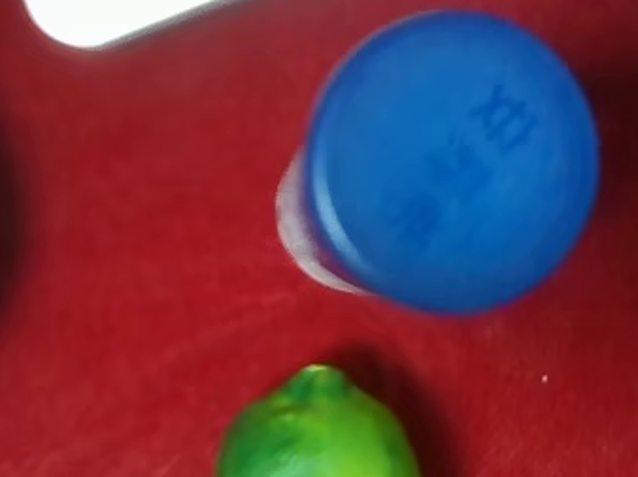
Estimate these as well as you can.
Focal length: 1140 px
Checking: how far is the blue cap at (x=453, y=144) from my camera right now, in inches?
7.2
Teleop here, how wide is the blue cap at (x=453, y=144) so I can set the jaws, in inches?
1.9
